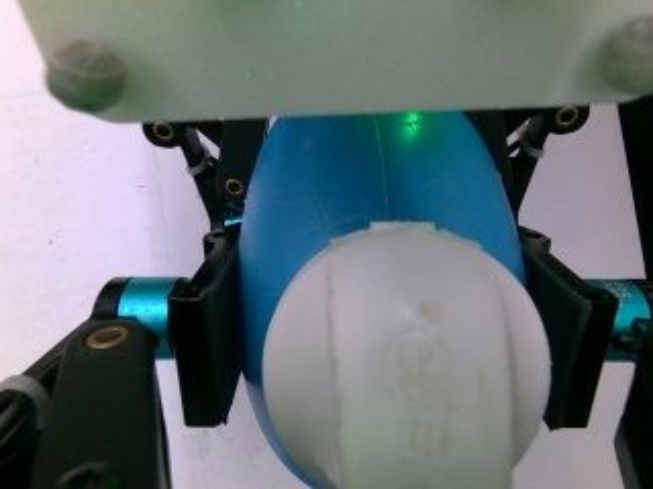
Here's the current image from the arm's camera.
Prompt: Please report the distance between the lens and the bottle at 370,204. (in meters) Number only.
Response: 0.077

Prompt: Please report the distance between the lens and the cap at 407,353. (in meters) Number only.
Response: 0.057

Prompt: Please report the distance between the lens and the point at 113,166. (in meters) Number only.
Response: 0.297

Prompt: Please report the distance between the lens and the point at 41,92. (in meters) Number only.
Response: 0.301

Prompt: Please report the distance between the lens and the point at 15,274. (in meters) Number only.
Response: 0.300

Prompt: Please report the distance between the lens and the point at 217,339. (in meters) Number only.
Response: 0.082

